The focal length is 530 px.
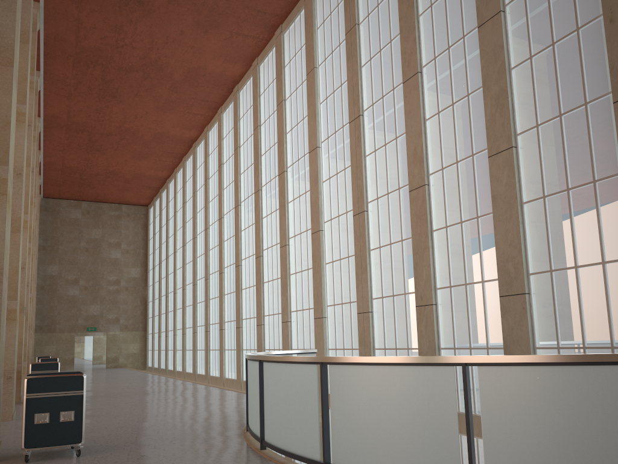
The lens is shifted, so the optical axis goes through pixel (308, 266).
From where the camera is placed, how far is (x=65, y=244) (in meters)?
54.6

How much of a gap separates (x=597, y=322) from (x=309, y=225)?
1363 cm

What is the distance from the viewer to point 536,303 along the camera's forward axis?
12.1 metres

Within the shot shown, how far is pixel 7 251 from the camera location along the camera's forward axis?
36.3 ft

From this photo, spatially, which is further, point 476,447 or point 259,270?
point 259,270

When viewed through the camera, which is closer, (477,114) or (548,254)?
(548,254)

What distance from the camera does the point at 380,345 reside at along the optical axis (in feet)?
57.9

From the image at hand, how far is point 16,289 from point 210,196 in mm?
21506

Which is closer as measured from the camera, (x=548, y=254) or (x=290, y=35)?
(x=548, y=254)

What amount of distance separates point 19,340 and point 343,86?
16.5 metres

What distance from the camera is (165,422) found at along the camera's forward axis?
14.3 m

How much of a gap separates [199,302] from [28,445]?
94.5 ft

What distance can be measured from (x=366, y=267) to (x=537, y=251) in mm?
6997

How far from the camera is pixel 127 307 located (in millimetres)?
56376

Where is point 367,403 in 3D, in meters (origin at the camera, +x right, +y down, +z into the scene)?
(0.80, 1.87, 7.33)

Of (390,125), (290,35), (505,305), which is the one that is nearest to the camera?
(505,305)

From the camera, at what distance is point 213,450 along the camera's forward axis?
10.2 m

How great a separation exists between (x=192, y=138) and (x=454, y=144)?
94.9ft

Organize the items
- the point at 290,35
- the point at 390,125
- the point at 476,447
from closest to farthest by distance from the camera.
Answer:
the point at 476,447, the point at 390,125, the point at 290,35

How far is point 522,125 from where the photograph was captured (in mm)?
12659

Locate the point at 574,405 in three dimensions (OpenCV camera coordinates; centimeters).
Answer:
(287, 149, 576)

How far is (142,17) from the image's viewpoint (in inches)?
989

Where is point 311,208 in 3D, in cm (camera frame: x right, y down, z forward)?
(11, -243, 2227)
